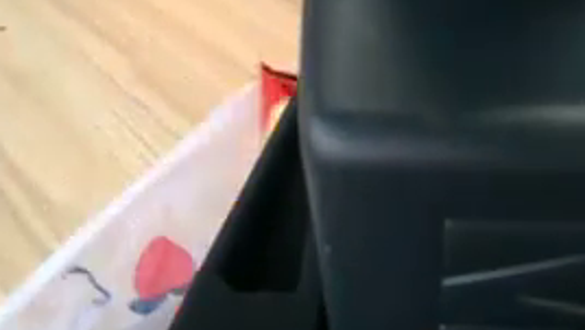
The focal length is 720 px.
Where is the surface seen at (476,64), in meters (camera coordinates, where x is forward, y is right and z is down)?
(0.054, 0.014, -0.008)

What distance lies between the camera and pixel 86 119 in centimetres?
42.4

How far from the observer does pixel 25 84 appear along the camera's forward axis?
449 mm

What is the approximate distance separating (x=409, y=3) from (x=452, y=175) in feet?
0.051

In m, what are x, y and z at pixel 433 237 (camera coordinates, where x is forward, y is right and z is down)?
(0.058, 0.012, 0.006)

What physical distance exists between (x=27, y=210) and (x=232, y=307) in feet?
1.032

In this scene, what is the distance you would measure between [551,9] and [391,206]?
21 millimetres

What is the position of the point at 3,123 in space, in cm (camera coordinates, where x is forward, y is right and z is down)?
(42.3, -15.4, -2.4)

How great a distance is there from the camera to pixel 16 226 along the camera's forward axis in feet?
1.205

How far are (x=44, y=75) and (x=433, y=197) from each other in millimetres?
432

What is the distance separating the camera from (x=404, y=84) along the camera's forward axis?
0.178ft

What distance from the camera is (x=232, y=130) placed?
0.856 ft

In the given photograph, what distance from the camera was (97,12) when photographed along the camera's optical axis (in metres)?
0.507

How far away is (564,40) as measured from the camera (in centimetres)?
5.4

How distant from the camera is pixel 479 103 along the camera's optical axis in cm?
5.2

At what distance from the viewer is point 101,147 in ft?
1.331
